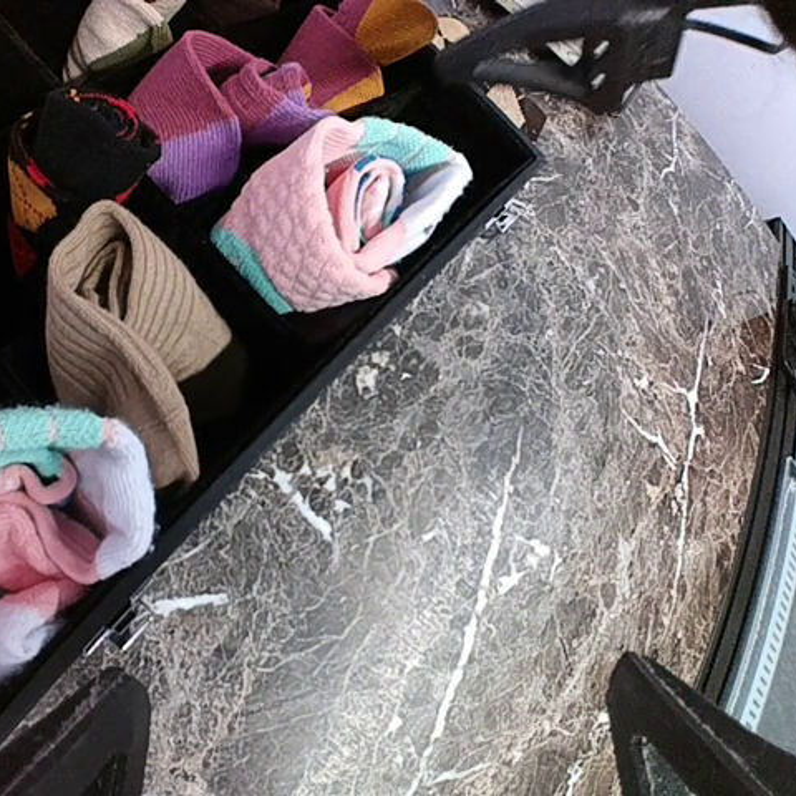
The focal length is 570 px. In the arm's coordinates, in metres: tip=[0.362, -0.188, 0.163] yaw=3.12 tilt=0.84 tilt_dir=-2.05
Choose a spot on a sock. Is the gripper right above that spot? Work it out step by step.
Sock: pixel (85, 150)
Going straight down, the gripper lands at: (222, 631)
Error right in the image ~ -0.073 m
Error up in the image ~ 0.141 m
Image right, in the arm's axes = (cos(yaw), sin(yaw)) = (cos(3.12), sin(3.12)) = (-1.000, 0.022)
Image up, in the arm's axes = (-sin(yaw), cos(yaw)) = (-0.022, -1.000)
Move = error right * image right + error up * image up = -0.073 * (-1.000, 0.022) + 0.141 * (-0.022, -1.000) = (0.070, -0.143) m
New position = tip + move = (0.362, -0.188) + (0.070, -0.143) = (0.432, -0.331) m
Length of the move = sqrt(0.070**2 + (-0.143)**2) = 0.159 m
Lined up (within 0.02 m)? 0.159 >= 0.02, so no
